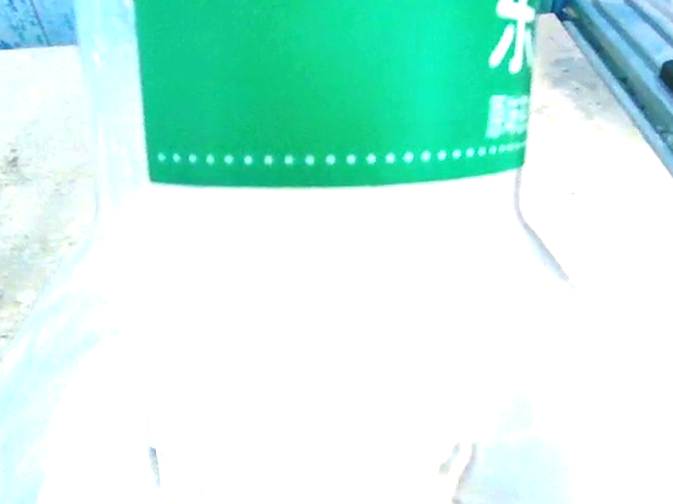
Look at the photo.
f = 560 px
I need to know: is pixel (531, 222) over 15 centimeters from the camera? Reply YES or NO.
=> YES
